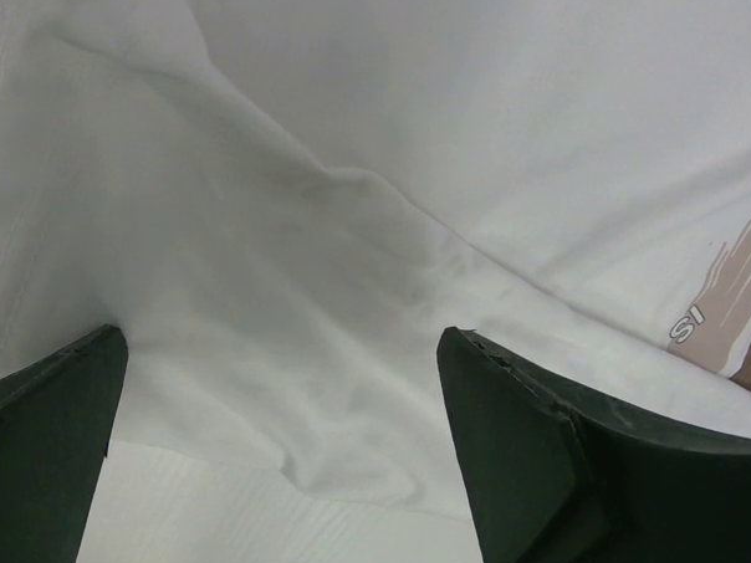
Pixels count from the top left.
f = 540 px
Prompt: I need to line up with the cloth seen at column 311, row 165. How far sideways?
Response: right by 0.3 inches

